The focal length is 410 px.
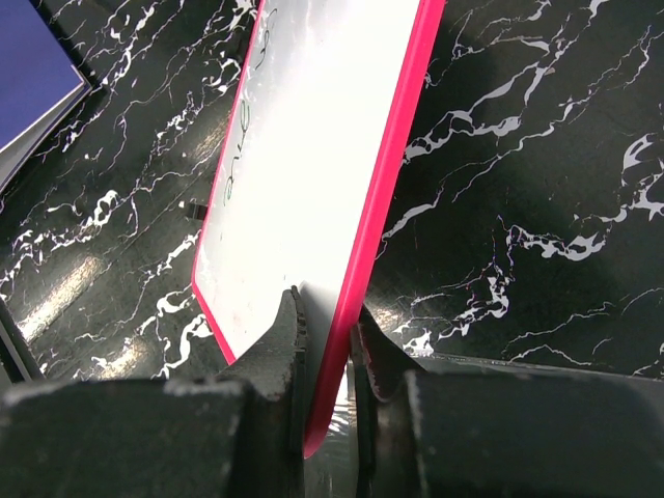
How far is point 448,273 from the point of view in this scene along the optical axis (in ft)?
1.053

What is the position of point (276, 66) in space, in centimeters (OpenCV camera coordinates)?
(-3.8, -11.8, 25.6)

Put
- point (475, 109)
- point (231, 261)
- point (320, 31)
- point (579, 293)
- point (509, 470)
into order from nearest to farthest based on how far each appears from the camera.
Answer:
1. point (509, 470)
2. point (320, 31)
3. point (231, 261)
4. point (579, 293)
5. point (475, 109)

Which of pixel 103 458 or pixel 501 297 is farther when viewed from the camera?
pixel 501 297

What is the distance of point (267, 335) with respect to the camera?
0.105 meters

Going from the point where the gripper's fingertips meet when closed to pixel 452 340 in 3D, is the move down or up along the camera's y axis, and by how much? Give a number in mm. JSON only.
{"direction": "down", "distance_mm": 49}

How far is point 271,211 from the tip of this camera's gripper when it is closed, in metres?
0.076

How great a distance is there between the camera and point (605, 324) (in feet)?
0.945

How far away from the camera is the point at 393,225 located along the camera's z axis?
1.098 ft

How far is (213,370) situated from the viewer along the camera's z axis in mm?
383

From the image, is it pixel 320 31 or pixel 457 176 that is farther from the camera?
pixel 457 176

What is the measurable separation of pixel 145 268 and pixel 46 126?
0.196 meters

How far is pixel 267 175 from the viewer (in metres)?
0.224

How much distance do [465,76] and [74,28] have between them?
0.427m

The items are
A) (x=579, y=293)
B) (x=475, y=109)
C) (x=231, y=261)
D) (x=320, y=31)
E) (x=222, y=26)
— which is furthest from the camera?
(x=222, y=26)

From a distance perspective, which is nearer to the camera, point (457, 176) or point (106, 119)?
point (457, 176)

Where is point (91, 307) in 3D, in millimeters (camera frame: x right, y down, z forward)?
(-261, 58, 430)

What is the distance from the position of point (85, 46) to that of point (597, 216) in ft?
1.728

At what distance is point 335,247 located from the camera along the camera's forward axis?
0.428 feet

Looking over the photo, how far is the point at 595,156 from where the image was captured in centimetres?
29.2

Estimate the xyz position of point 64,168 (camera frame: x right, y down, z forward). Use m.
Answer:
(-0.301, -0.094, 0.445)

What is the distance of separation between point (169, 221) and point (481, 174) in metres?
0.293

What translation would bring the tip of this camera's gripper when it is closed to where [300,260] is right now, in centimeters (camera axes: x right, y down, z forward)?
(-1.2, -1.6, 0.7)

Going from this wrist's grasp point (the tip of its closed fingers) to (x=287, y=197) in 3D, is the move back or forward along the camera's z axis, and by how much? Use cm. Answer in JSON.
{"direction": "forward", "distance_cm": 3.7}

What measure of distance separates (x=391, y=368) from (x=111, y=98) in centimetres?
46.6

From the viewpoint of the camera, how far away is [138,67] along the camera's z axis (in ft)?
1.370

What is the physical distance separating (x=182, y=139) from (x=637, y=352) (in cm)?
42.4
